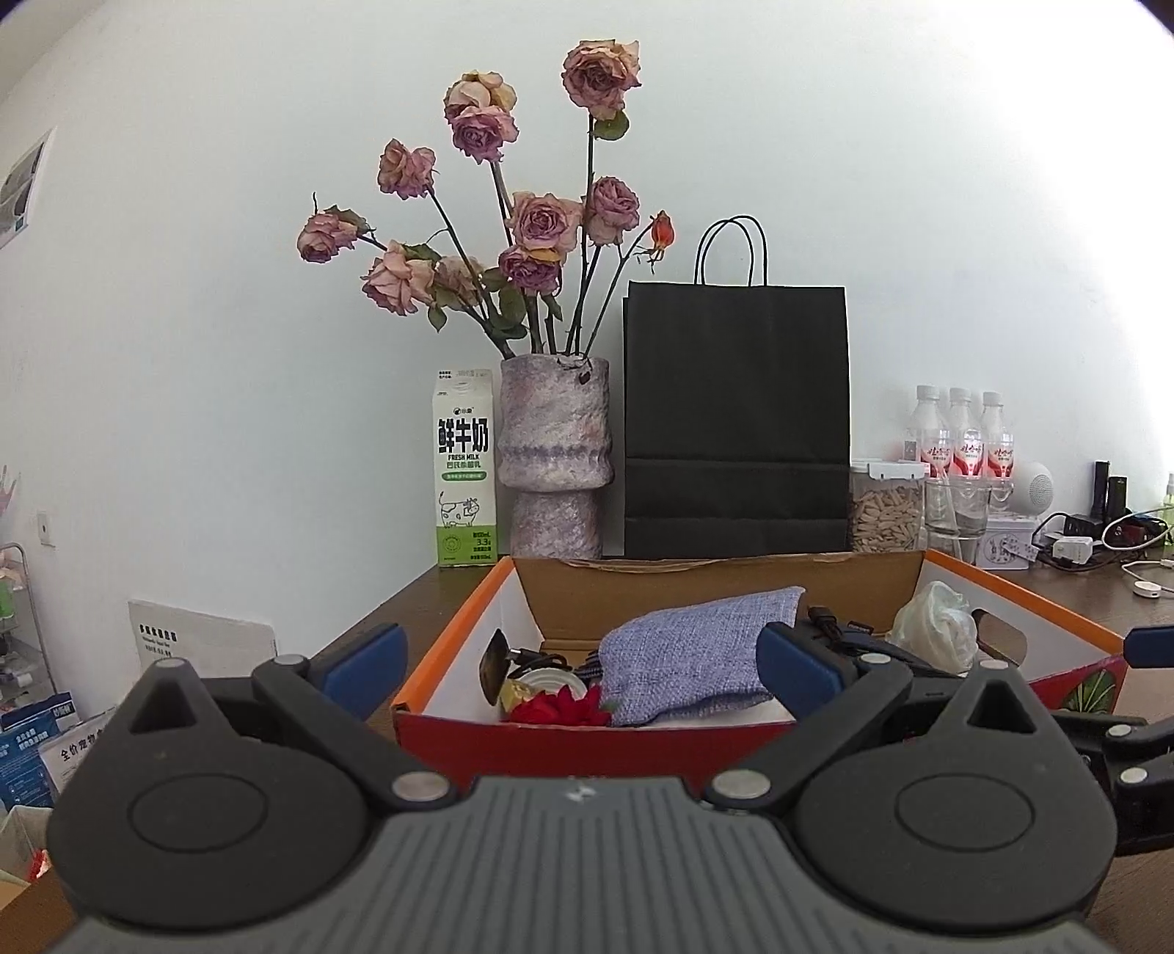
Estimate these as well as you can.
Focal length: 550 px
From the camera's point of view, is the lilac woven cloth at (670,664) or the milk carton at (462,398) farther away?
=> the milk carton
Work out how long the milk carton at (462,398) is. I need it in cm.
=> Maybe 23.0 cm.
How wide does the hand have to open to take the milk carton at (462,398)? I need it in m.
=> Approximately 0.069 m.
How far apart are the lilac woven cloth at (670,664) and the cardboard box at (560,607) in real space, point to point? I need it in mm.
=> 168 mm or so.
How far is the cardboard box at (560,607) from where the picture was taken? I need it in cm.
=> I'd estimate 38.8 cm.
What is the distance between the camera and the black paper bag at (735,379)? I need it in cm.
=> The depth is 57.4 cm.
